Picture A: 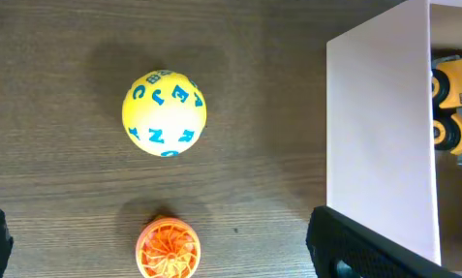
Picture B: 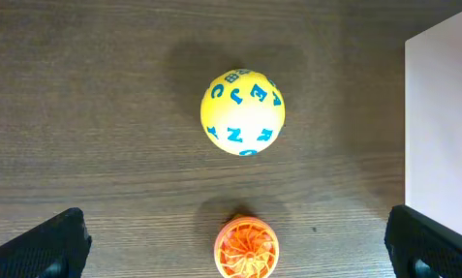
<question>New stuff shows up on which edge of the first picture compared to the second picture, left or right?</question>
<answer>right</answer>
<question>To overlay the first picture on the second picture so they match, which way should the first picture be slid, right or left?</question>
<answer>right</answer>
